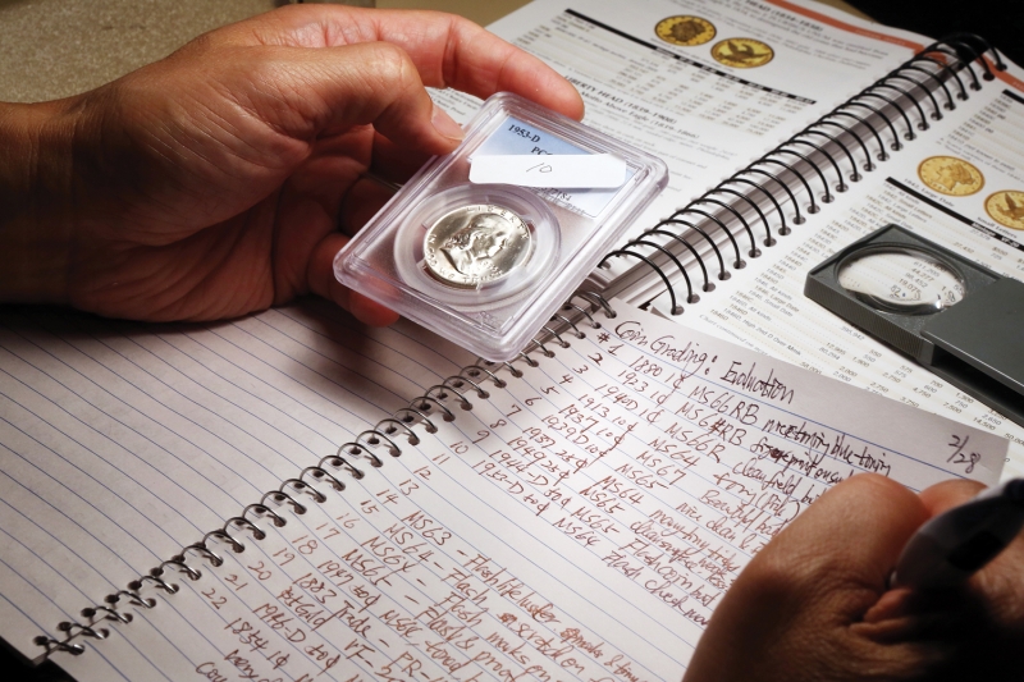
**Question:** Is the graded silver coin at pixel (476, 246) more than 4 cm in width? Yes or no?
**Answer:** no

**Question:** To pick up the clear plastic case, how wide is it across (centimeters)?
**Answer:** 5.1

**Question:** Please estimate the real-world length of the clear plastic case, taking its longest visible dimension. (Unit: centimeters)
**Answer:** 8.2

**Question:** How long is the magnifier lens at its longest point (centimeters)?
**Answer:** 3.6

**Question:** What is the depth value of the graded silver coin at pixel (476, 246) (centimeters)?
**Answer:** 35.4

